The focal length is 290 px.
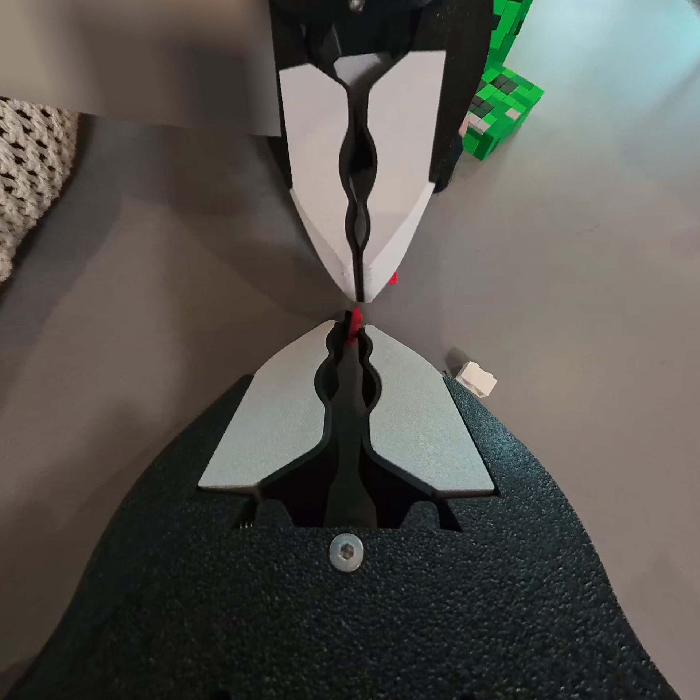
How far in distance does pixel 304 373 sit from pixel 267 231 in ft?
0.378

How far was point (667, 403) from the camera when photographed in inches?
6.15

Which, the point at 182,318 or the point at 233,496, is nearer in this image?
the point at 233,496

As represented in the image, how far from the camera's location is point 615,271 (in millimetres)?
181

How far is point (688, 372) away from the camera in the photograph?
16.2cm

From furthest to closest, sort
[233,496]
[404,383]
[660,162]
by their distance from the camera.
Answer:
[660,162], [404,383], [233,496]

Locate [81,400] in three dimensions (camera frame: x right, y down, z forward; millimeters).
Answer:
(-126, 24, 138)

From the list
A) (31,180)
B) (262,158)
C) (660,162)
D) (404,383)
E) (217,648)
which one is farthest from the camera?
(660,162)

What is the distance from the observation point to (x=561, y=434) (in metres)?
0.148

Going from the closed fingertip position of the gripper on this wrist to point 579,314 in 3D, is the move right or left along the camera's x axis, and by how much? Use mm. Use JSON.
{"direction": "right", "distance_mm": 132}

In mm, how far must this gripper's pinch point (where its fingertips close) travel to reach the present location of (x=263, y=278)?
61

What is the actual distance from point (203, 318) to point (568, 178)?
254mm

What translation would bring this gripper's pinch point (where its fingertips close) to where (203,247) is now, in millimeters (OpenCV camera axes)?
(-84, -48, 24)

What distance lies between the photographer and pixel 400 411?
8.2cm

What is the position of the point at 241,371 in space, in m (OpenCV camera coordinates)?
(-0.055, 0.011, 0.147)

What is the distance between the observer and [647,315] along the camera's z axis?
0.172 m

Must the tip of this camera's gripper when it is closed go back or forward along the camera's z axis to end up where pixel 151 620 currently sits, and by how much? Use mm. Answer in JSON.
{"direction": "back", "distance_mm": 101}

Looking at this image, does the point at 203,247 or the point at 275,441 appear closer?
the point at 275,441

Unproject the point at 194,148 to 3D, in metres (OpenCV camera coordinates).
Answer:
(-0.100, -0.130, 0.189)

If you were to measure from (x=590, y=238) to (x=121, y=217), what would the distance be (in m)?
0.286

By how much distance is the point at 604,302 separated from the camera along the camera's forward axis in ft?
0.570

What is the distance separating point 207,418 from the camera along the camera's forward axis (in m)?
0.079

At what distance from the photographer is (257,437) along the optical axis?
0.074 metres

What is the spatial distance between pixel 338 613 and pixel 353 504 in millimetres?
94

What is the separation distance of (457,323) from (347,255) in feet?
0.243

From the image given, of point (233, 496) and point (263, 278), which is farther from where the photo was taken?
point (263, 278)

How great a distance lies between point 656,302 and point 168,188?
301 mm
